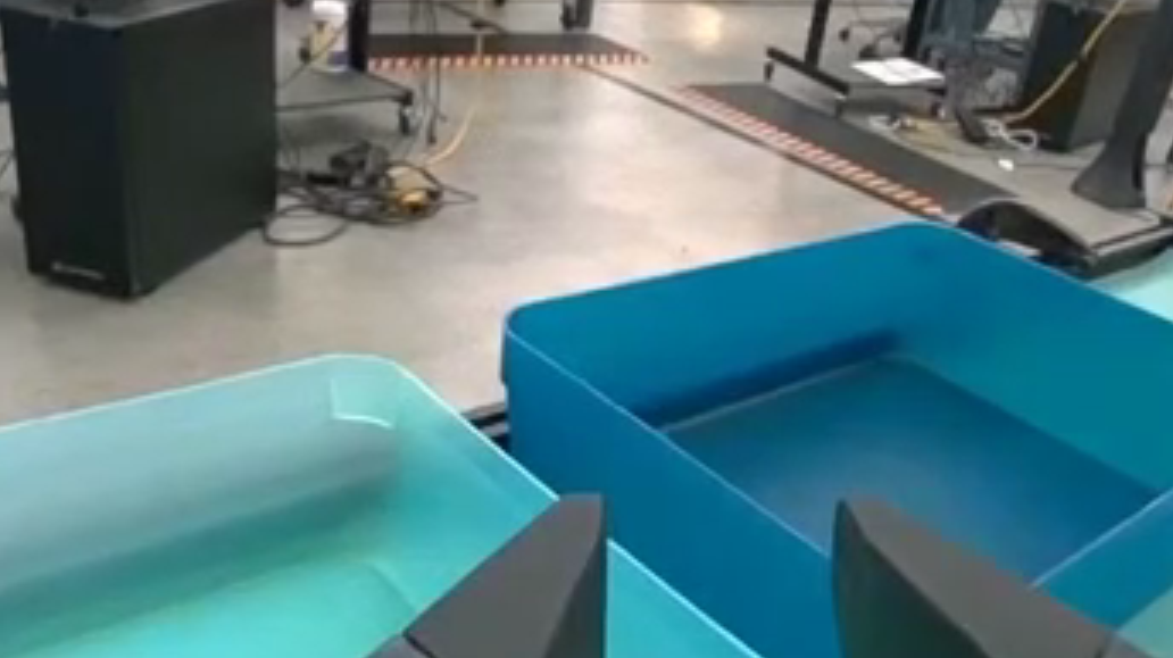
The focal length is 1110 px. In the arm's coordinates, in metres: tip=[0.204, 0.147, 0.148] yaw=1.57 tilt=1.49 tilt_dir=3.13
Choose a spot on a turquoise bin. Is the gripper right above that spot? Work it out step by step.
Turquoise bin: at (138, 574)
Where the gripper would land: below the picture
Offset right in the picture: about -0.134 m
Offset up in the picture: about 0.173 m
Picture right, in the arm's axes = (cos(yaw), sin(yaw)) = (cos(1.57), sin(1.57)) = (0.001, 1.000)
Picture up, in the arm's axes = (-sin(yaw), cos(yaw)) = (-1.000, 0.001)
Move = offset right * picture right + offset up * picture up = -0.134 * (0.001, 1.000) + 0.173 * (-1.000, 0.001) = (-0.173, -0.134) m
New position = tip + move = (0.204, 0.147) + (-0.173, -0.134) = (0.031, 0.013) m
Distance to move = sqrt((-0.173)^2 + (-0.134)^2) = 0.219 m
Lined up (within 0.02 m)? 0.219 >= 0.02, so no
